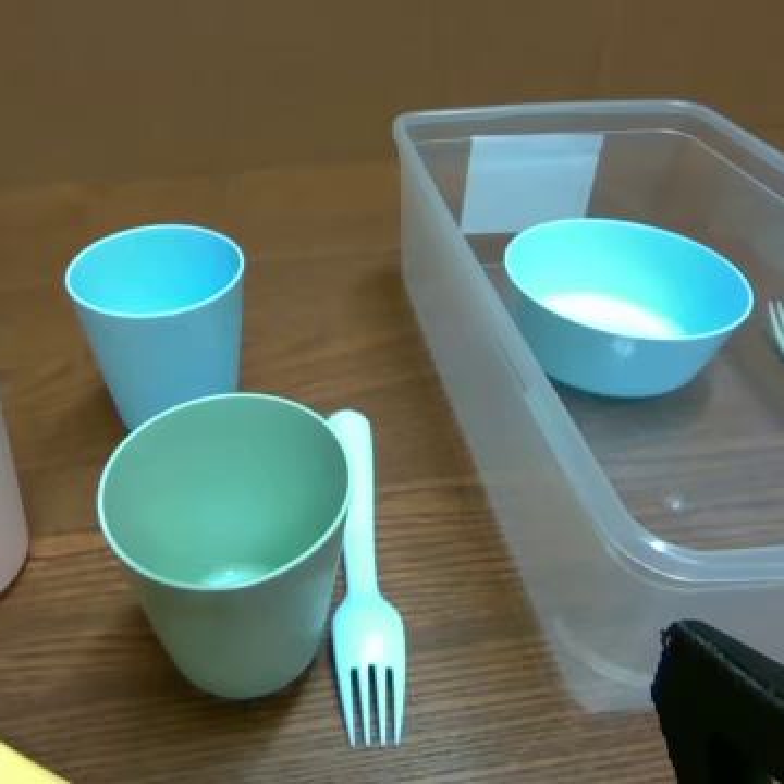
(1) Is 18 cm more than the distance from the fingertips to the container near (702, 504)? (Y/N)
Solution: N
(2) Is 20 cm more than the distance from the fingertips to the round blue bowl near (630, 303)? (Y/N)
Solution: N
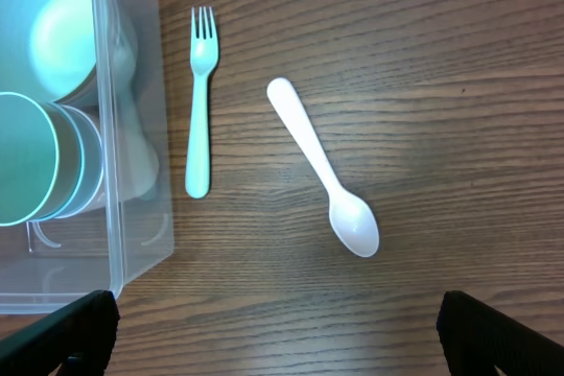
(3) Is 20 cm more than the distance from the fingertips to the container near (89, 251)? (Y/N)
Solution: N
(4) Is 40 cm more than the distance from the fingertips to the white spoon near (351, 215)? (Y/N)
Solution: Y
